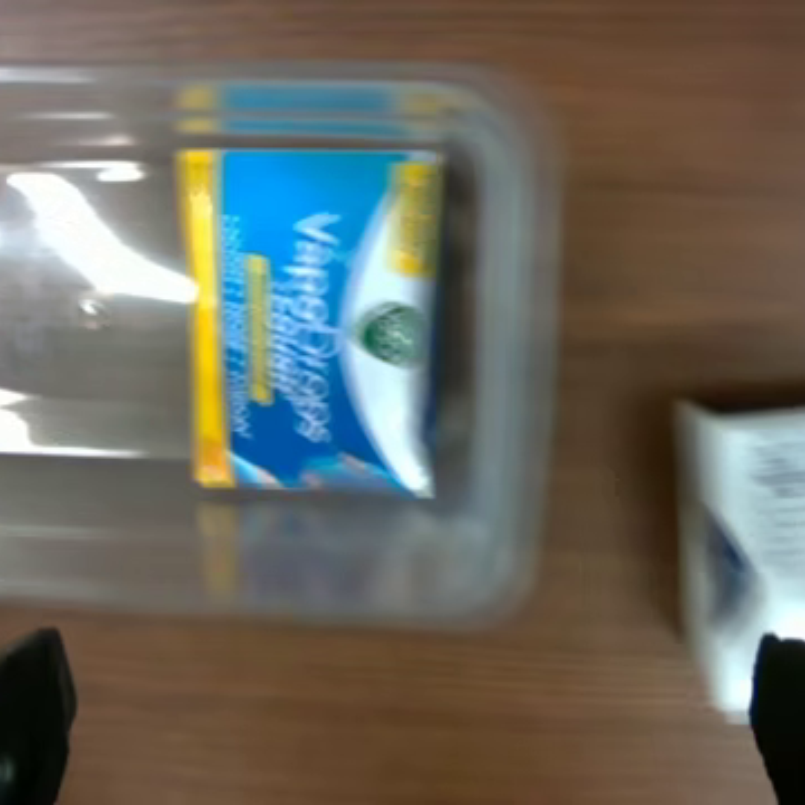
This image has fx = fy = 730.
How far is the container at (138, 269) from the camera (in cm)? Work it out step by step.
Actual span: about 20.9 cm
Endpoints: (138, 68), (138, 609)
Span in pixels = 609 - 68 = 541 px
Distance = focal length * actual span / span in pixels = 730 * 20.9 / 541 = 28.2 cm
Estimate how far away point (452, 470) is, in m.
0.278
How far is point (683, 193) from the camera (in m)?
0.252
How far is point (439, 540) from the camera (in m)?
0.285
